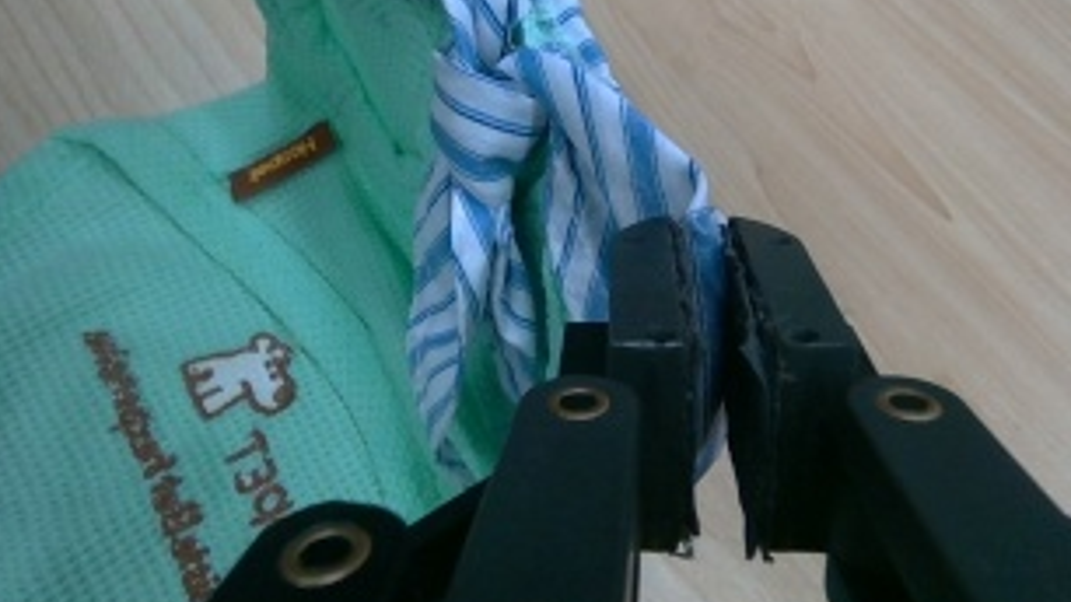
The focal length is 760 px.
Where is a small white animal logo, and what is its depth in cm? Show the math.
Pixel: (236, 376)
Opposite edges: (232, 351), (256, 409)
Span in the image = √((256 − 232)² + (409 − 351)²) = 63 px
Real span ≈ 1.6 cm
Depth = focal length × real span / span in the image = 760 × 1.6 / 63 = 19.3 cm
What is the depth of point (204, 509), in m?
0.17
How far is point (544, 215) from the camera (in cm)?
10.6
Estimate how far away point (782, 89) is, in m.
0.28
